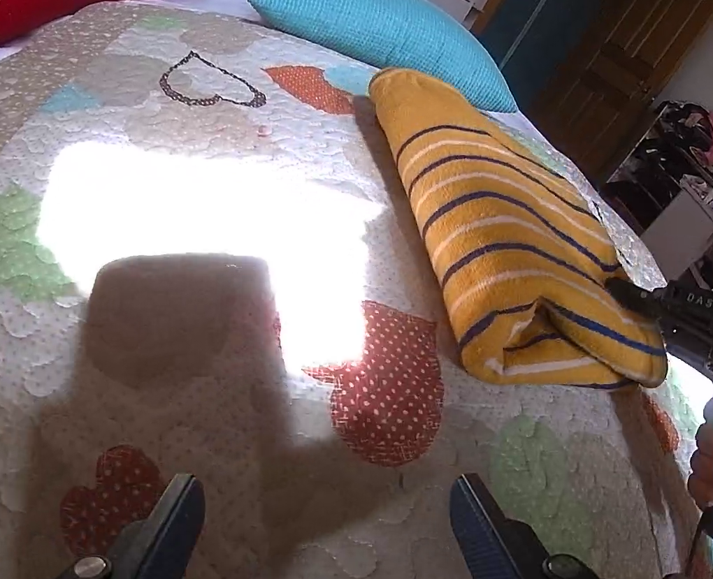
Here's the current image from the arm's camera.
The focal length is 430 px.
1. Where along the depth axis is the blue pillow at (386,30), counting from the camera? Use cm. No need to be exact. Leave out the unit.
54
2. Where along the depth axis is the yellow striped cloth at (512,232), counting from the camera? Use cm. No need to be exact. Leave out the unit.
24
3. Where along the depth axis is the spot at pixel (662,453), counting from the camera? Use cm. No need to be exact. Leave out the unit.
27
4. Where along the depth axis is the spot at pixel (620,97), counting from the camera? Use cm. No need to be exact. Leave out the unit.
219
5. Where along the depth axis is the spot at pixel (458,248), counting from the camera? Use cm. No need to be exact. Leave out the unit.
23
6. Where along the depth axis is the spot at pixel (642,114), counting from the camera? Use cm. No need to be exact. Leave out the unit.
202
